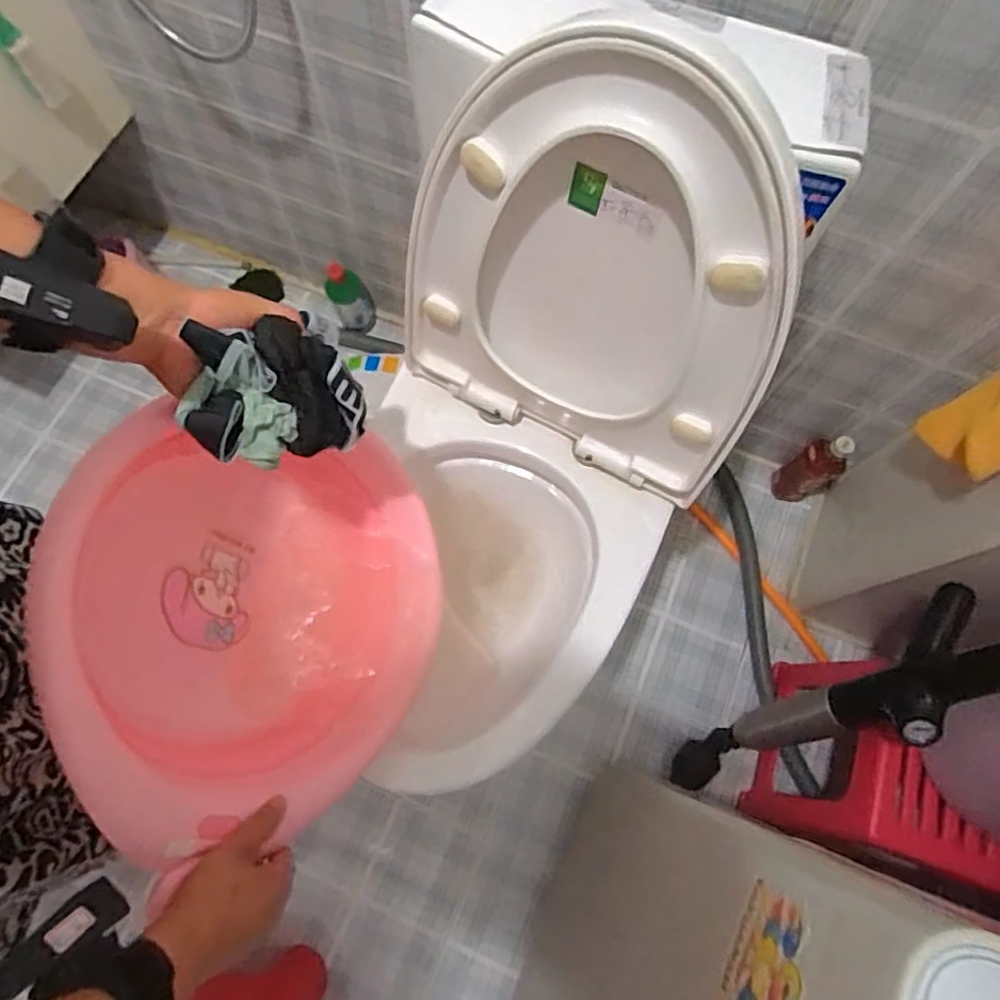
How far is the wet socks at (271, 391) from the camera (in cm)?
47.0
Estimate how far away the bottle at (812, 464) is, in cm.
108.1
